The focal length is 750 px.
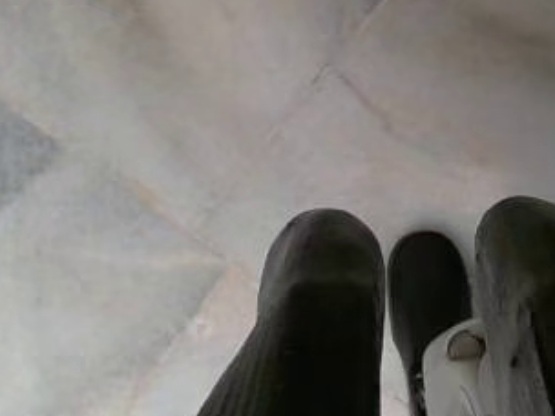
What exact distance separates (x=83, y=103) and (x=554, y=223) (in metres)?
0.635

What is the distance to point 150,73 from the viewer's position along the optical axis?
0.667m

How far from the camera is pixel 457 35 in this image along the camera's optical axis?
62.9 cm

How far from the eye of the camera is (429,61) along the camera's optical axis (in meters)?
0.634

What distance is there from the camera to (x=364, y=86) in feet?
2.109

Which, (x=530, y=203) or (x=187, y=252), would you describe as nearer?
(x=530, y=203)

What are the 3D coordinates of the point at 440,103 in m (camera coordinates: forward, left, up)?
(0.634, -0.142, 0.091)

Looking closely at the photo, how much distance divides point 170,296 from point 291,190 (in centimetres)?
14.1

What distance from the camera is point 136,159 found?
0.672 m

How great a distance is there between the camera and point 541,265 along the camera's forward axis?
74mm

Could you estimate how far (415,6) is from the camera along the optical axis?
2.074 ft

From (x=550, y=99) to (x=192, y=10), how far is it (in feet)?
1.049

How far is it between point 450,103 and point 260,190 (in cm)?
18.2

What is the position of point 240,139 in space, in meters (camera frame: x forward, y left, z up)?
(0.658, 0.031, 0.060)

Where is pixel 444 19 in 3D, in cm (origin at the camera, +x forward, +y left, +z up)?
(63.0, -14.4, 16.3)

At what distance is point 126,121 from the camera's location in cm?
67.2

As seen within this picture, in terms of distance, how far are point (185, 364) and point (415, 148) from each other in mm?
277

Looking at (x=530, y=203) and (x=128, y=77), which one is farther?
(x=128, y=77)

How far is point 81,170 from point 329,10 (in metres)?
0.258

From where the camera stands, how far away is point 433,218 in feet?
2.104
